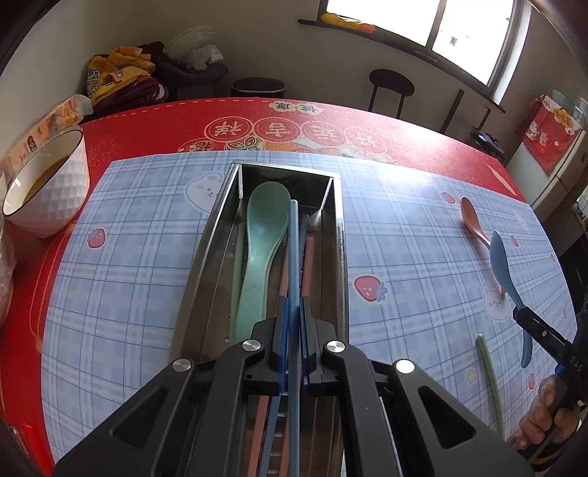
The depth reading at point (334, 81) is 90.0 cm.
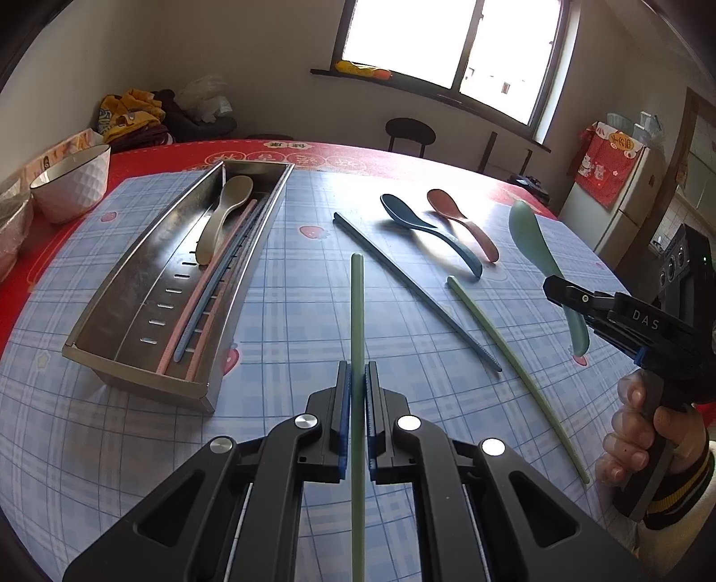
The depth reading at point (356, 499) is 9.4 cm.
